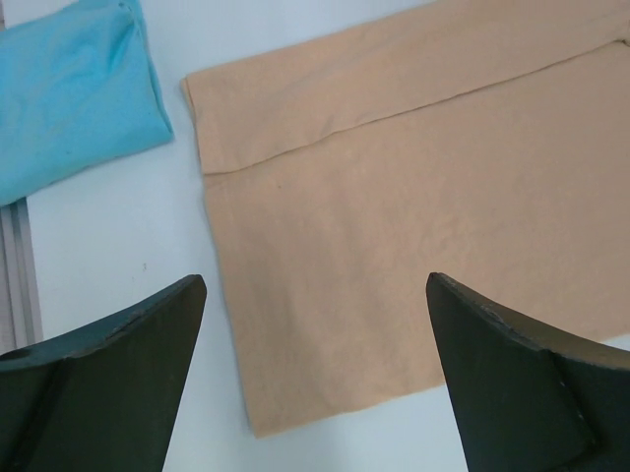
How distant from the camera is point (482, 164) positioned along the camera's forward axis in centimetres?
33.7

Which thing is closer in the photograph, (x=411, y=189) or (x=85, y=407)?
(x=85, y=407)

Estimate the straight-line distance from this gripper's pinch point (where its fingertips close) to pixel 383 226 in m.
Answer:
0.196

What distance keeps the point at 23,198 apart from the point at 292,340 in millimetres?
314

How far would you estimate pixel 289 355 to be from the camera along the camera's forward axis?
31.8 centimetres

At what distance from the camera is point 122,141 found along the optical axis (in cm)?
35.4

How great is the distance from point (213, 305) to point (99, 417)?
0.262 meters

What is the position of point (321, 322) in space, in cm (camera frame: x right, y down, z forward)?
(0.5, 7.1, 32.2)

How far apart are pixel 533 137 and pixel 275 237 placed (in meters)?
0.246

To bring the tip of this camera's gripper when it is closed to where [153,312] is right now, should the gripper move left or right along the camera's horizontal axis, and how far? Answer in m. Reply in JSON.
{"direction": "left", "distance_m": 0.043}

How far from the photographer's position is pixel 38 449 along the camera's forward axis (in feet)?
0.217

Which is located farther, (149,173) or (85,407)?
(149,173)

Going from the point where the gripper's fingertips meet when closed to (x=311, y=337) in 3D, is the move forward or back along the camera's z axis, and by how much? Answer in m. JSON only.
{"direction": "forward", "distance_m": 0.170}

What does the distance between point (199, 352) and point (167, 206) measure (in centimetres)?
13.7

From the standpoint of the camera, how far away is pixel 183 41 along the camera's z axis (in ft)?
1.316

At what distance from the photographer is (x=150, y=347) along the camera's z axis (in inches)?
4.06

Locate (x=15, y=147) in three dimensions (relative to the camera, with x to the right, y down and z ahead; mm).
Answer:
(-280, -85, 355)

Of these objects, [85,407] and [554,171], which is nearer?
[85,407]

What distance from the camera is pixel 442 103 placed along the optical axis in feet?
1.157

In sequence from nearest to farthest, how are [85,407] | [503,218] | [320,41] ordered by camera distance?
[85,407] < [503,218] < [320,41]

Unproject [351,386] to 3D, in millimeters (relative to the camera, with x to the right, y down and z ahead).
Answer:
(29, 120, 307)

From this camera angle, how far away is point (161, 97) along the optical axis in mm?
384

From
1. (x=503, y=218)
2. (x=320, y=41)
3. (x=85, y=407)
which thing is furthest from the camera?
(x=320, y=41)

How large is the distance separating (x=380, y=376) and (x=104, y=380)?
10.17 inches

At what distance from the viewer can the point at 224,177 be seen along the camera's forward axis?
1.187 feet

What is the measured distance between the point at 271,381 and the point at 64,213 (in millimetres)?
256

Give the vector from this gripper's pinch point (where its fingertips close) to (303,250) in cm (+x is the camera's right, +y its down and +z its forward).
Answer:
(-0.8, -0.7, 18.8)
